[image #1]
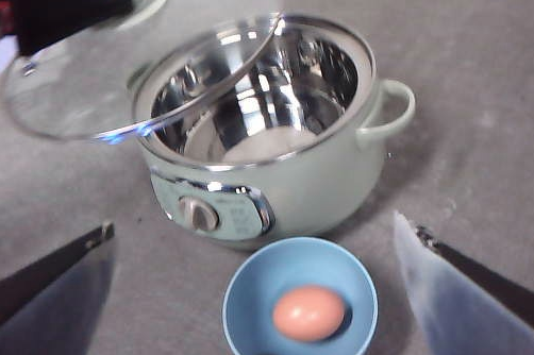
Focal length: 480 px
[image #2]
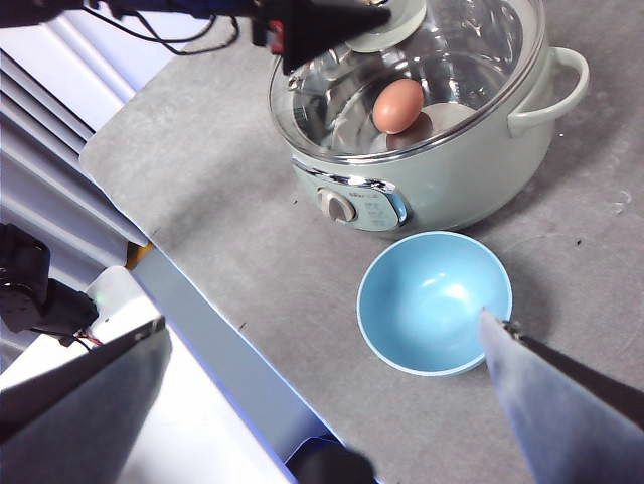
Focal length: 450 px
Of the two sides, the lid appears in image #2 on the right.
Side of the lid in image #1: left.
